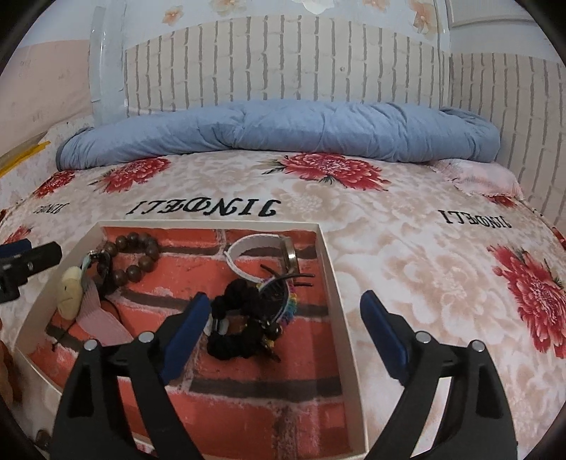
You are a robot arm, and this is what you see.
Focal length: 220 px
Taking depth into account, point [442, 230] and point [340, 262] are 8in apart.
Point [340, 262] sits 9in from the camera.
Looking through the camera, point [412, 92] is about 32in away.
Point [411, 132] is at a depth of 22in.
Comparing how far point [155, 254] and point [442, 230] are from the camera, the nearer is point [155, 254].
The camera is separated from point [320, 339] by 7in.
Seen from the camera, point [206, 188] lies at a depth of 15in.
